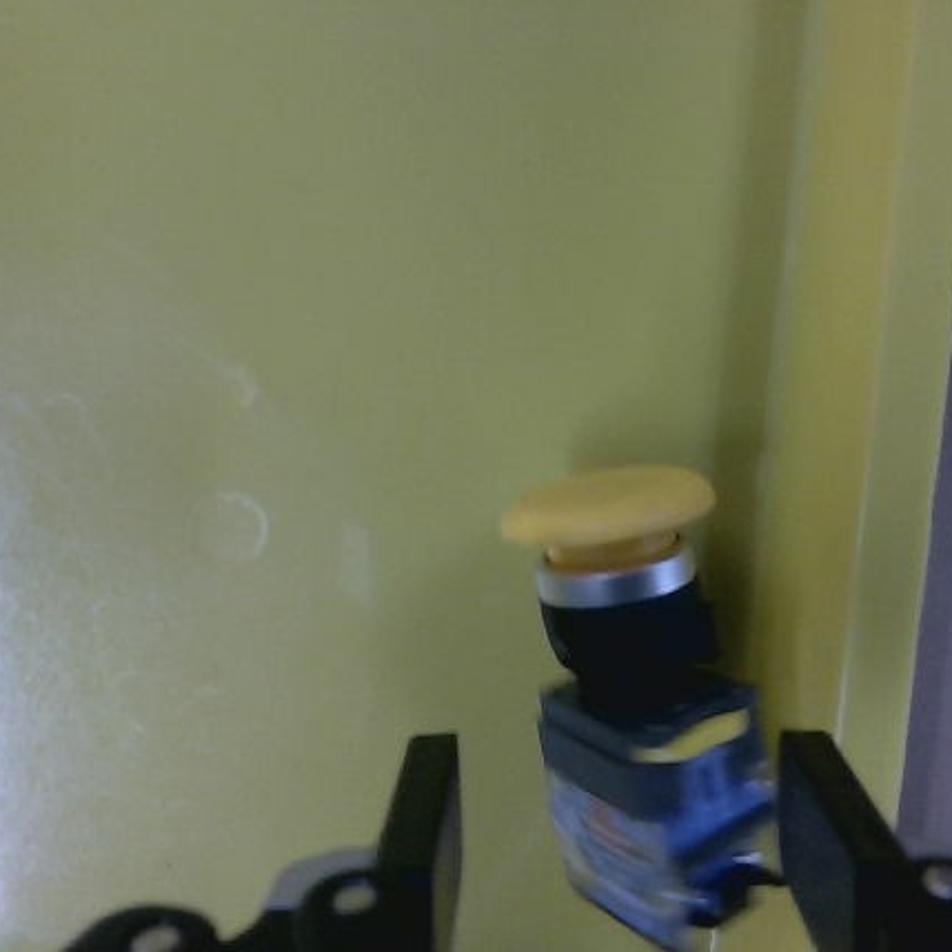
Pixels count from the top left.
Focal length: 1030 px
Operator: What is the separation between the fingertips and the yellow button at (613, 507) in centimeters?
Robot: 4.7
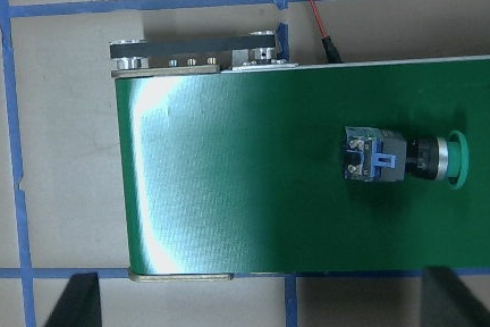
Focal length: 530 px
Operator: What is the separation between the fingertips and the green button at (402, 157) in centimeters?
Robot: 21.6
